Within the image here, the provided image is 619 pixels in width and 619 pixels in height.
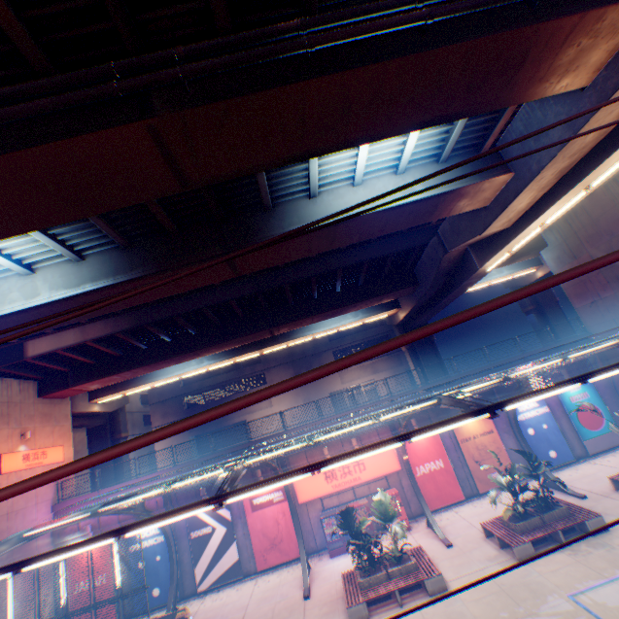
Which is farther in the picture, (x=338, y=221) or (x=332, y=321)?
(x=332, y=321)

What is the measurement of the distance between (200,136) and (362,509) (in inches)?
797

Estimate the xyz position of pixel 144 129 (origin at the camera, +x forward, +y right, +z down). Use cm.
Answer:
(620, -330, -359)

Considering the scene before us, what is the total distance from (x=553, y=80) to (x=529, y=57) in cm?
153

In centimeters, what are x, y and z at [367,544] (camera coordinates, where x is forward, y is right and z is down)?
(1328, 249, 1002)

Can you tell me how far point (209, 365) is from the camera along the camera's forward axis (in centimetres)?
2681

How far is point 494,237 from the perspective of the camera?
52.4ft

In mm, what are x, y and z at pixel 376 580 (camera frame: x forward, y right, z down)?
(12751, 2747, 11092)

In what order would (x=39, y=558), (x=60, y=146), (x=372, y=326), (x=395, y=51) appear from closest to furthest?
1. (x=60, y=146)
2. (x=395, y=51)
3. (x=39, y=558)
4. (x=372, y=326)

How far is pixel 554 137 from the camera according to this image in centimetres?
998

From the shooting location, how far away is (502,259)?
1760 cm

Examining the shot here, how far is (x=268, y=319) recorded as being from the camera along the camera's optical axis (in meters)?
22.1

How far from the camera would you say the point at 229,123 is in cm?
663

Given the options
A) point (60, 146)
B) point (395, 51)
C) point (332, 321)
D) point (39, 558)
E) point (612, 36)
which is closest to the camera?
point (60, 146)

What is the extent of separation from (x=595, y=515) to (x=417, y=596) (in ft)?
26.0

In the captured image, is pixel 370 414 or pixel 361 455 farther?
pixel 370 414

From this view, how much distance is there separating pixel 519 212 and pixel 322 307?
1265 centimetres

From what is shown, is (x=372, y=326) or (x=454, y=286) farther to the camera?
(x=372, y=326)

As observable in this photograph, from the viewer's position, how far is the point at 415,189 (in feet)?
38.8

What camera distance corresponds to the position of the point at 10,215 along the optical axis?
7104 millimetres

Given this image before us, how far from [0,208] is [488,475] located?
20.3 metres

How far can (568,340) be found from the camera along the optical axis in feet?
71.8

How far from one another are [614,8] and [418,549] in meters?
19.2
